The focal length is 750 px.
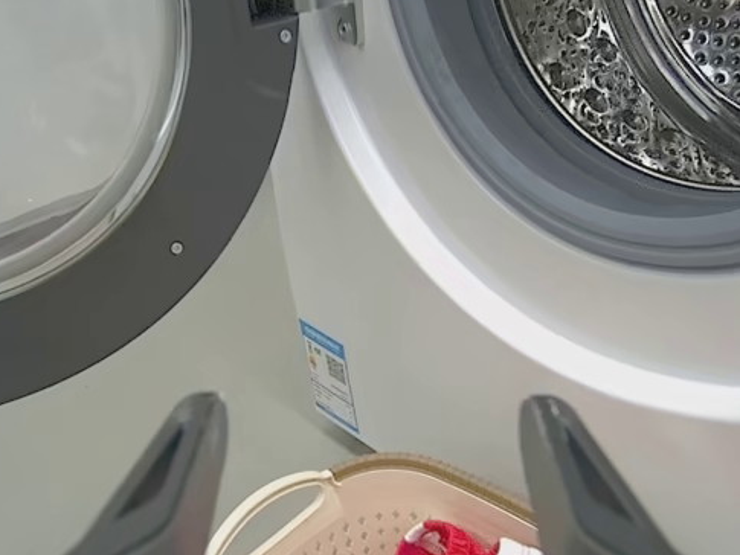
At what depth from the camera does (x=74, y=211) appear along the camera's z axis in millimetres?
406

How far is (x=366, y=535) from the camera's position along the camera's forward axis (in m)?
0.511

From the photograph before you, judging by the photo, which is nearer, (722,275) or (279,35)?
(722,275)

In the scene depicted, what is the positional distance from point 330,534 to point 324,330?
0.188 m

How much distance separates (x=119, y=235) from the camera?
1.405 feet

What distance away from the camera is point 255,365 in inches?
33.29

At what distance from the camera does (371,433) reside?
25.26 inches

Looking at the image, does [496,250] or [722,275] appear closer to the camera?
[722,275]

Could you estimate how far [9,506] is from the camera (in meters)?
0.676

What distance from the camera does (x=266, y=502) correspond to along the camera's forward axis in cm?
46.3

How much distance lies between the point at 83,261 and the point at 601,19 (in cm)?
49.9

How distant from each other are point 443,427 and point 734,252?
264mm

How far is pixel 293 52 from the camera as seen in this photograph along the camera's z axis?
0.461 metres

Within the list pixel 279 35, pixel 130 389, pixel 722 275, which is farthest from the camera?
pixel 130 389

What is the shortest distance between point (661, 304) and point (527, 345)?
88mm

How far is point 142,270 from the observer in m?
0.446

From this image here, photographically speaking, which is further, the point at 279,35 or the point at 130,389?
the point at 130,389

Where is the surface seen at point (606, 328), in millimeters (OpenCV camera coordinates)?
(132, 29, 428)

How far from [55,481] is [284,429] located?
0.227 m

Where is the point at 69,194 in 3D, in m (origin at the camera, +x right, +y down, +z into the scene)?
(-0.161, -0.044, 0.402)

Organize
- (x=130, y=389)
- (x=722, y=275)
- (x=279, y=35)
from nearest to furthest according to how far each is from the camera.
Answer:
(x=722, y=275) → (x=279, y=35) → (x=130, y=389)

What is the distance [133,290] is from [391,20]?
0.221 meters

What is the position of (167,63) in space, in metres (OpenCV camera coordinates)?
(-0.109, -0.114, 0.410)
